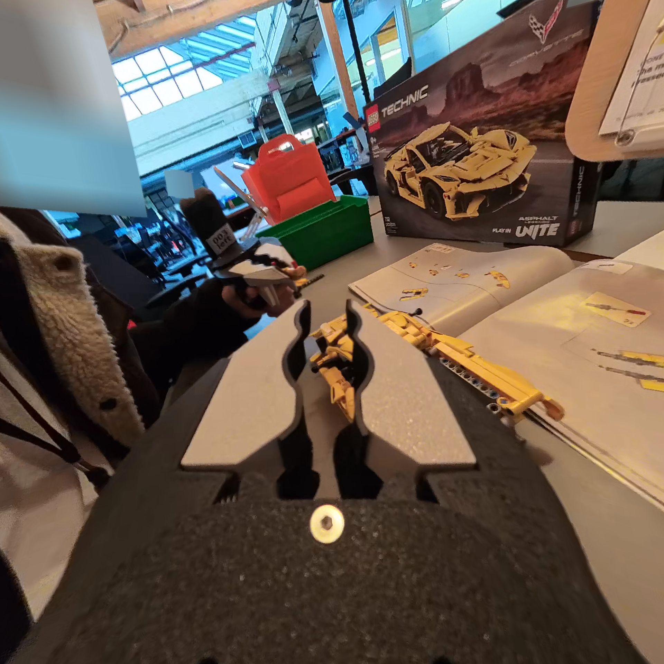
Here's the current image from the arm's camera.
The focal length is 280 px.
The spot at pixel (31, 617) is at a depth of 215 mm.
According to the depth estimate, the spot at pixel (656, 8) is 225 mm from the camera.
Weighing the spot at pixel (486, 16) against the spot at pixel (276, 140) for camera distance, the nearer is the spot at pixel (276, 140).
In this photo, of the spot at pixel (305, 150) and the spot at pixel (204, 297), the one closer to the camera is the spot at pixel (204, 297).
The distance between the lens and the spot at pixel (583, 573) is 47 mm.
